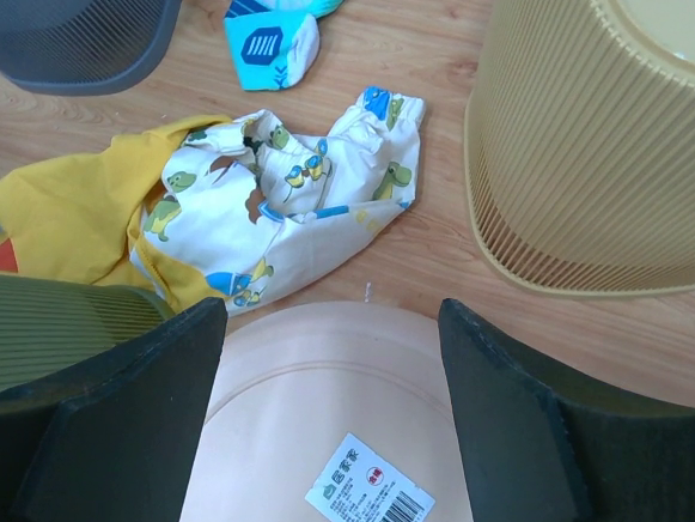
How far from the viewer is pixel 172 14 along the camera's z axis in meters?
0.559

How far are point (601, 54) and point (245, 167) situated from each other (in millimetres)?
309

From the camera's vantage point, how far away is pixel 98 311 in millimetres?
338

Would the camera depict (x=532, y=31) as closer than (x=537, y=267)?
Yes

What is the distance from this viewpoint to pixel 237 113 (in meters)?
0.523

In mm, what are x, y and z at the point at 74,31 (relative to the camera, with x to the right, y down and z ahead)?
(-285, -240, 477)

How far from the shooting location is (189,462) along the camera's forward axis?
12.0 cm

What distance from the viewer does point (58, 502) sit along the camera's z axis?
0.068 m

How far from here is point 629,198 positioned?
8.51 inches

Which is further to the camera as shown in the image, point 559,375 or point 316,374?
point 316,374

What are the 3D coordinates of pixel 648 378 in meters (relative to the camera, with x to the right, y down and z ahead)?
(0.257, 0.101, 0.394)

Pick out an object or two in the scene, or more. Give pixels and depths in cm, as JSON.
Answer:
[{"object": "yellow garment", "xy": [79, 216], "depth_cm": 50.8}]

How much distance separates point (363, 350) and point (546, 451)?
0.132 meters

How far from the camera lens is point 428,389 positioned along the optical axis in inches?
7.55

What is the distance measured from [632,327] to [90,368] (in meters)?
0.436

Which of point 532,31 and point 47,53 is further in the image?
point 47,53

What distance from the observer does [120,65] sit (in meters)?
0.534
